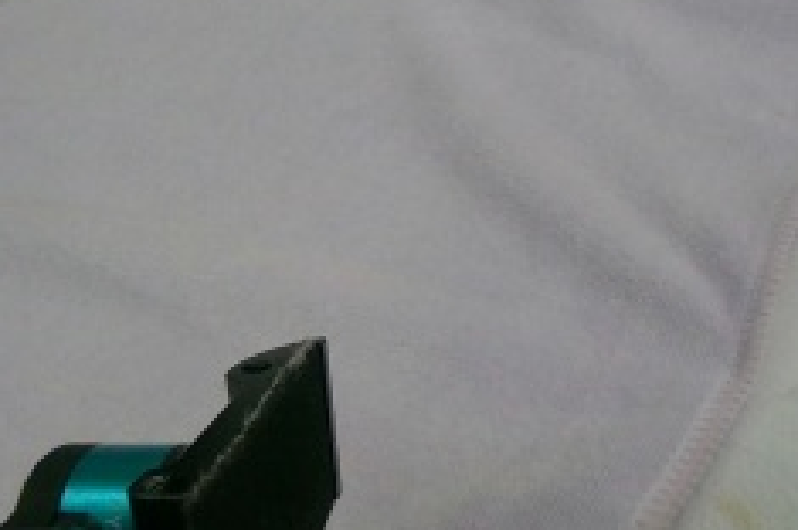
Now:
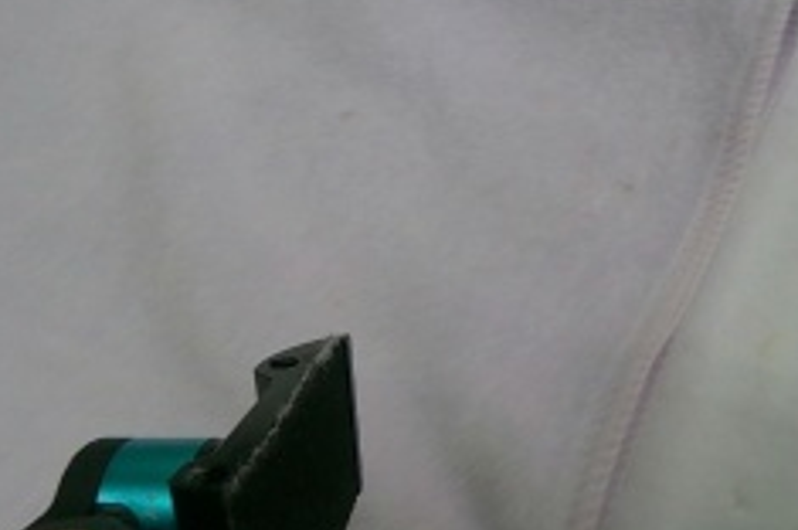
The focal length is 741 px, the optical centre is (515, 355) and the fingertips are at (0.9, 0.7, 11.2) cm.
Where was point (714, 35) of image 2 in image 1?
out of view
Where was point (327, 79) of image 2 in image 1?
[554, 44]
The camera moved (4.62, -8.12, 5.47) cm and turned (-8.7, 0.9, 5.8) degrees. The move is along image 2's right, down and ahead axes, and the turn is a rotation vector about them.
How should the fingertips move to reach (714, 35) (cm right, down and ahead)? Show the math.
Match in image 1: out of view, so can't triangulate
Depth: about 18.0 cm
Right of the camera = (x - centre x) * depth / focal length = (714 - 515) * 18.0 / 741 = 4.8 cm
Down from the camera = (y - centre y) * depth / focal length = (35 - 355) * 18.0 / 741 = -7.8 cm
From the fingertips = (right, down, depth) - fingertips = (4.8, -7.8, 18.0) - (0.9, 0.7, 11.2) = (3.9, -8.5, 6.8) cm
If I closed now, would that point be between the fingertips? no
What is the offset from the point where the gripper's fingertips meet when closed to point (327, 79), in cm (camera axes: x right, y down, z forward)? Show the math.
Match in image 1: (554, 44)
Lens distortion: small
Without the rotation = (554, 44) rotated by (8.7, -0.9, -5.8) degrees = (505, -100)
Disparity in y = -100 - 79 = -179 px
Pixels from centre = -100 - 355 = -455 px
Depth = (focal length * move down - pixels from centre * move ahead) / disparity = (741 * (-8.12) - (-455) * 5.47) / (-179) = (-6016.92 - (-2488.85)) / (-179) = -3528.07 / (-179) = 19.7 cm
Right of the camera = (x - centre x) * depth / focal length = (327 - 515) * 19.7 / 741 = -5.0 cm
Down from the camera = (y - centre y) * depth / focal length = (79 - 355) * 19.7 / 741 = -7.3 cm
From the fingertips = (right, down, depth) - fingertips = (-5.0, -7.3, 19.7) - (0.9, 0.7, 11.2) = (-5.9, -8.0, 8.5) cm
If I closed now, would that point be between the fingertips? no
